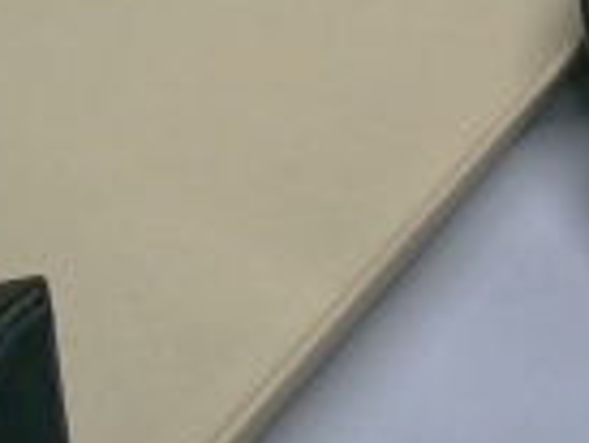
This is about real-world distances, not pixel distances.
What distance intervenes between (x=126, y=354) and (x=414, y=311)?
0.185 feet

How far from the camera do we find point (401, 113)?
0.22 metres

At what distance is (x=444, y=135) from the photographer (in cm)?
21.6

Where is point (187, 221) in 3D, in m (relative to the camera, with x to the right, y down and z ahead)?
(-0.022, 0.000, 0.208)

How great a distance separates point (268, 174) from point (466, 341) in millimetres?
62

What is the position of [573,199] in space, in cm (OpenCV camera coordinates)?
(6.2, -0.5, 20.1)

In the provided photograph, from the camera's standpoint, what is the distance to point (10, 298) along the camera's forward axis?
0.09 meters

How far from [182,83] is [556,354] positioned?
117 mm

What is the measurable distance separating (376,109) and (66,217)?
0.244 feet

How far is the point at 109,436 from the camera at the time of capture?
174 millimetres

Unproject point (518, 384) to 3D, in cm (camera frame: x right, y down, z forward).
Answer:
(4.2, 3.1, 17.2)

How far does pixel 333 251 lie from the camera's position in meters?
0.20

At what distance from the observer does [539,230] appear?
196 mm

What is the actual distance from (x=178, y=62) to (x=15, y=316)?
0.552 ft

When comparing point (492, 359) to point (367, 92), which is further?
point (367, 92)

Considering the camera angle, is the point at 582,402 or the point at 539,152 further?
the point at 539,152

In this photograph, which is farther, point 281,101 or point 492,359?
point 281,101

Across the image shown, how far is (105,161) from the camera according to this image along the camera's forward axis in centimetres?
22.4

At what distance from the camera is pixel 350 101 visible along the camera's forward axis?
0.23 metres

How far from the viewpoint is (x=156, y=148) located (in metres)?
0.23
